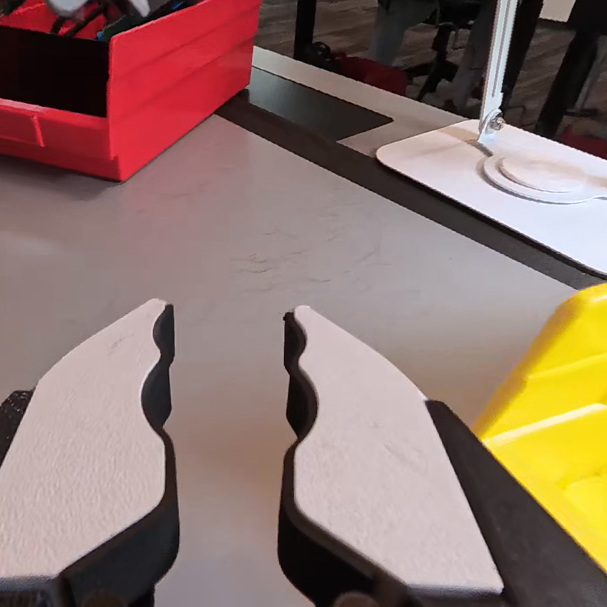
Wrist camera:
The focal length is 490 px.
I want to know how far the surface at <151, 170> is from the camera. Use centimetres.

The depth is 40.0 cm.

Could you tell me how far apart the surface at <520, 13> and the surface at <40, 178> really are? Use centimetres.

About 188.9 cm apart.

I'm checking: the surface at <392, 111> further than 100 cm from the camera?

Nope

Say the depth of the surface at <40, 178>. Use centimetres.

The depth is 37.3 cm.

